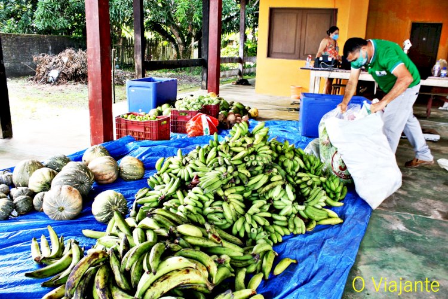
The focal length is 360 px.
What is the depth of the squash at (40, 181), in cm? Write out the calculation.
Endpoints: (47, 167), (34, 192)
True span ~ 27.6 cm
Apparent span = sqrt((47 - 34)**2 + (192 - 167)**2) = 28 px
Depth = focal length * true span / apparent span = 360 * 27.6 / 28 = 354.9 cm
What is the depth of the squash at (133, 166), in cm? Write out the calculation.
Endpoints: (119, 168), (144, 168)
True span ~ 29.7 cm
Apparent span = 144 - 119 = 25 px
Depth = focal length * true span / apparent span = 360 * 29.7 / 25 = 427.7 cm
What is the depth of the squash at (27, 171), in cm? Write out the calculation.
Endpoints: (36, 160), (15, 186)
True span ~ 34.1 cm
Apparent span = sqrt((36 - 15)**2 + (186 - 160)**2) = 33 px
Depth = focal length * true span / apparent span = 360 * 34.1 / 33 = 372.0 cm
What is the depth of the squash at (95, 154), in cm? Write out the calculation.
Endpoints: (81, 160), (107, 150)
True span ~ 33.6 cm
Apparent span = sqrt((107 - 81)**2 + (160 - 150)**2) = 28 px
Depth = focal length * true span / apparent span = 360 * 33.6 / 28 = 432.0 cm
